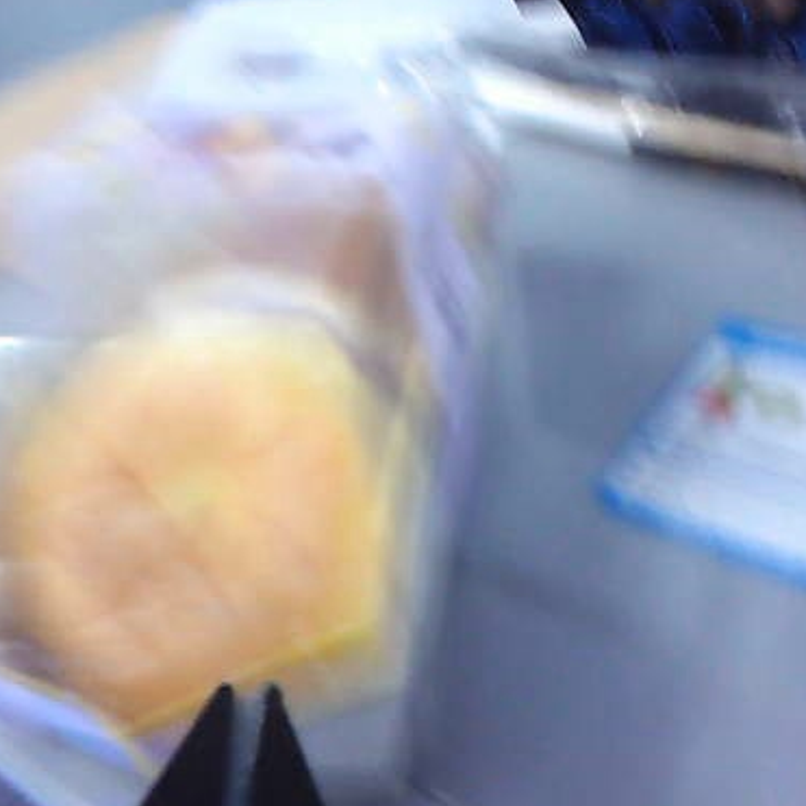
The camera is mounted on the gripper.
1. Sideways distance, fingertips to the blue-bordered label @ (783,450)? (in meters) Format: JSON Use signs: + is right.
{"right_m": 0.087}
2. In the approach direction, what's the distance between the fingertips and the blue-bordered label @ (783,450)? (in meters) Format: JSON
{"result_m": 0.079}
